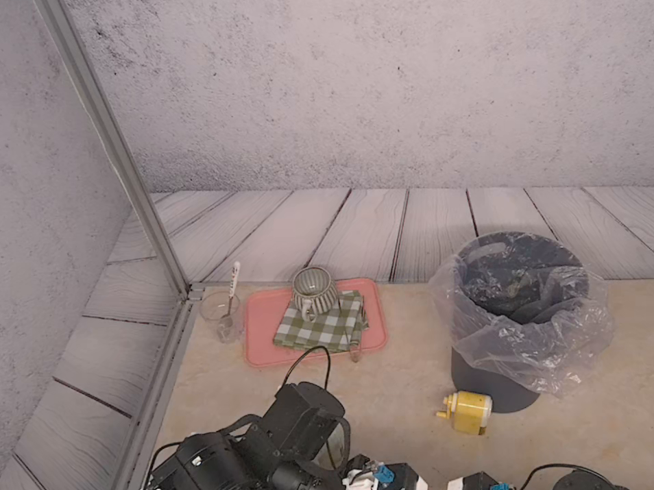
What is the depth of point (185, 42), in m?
0.86
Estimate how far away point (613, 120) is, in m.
0.97
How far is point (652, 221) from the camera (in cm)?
114.4
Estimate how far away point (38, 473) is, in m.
0.78
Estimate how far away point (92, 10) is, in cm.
82.6
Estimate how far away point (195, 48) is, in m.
0.87
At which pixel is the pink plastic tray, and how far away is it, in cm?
(265, 308), 118.8 cm
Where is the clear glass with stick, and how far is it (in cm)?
(223, 307), 112.6 cm
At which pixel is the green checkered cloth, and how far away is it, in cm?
(343, 327), 112.7 cm
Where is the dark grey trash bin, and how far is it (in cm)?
(517, 297), 97.4 cm
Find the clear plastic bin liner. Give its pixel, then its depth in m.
(522, 301), 0.991 m
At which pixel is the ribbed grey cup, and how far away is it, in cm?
(315, 295), 111.2 cm
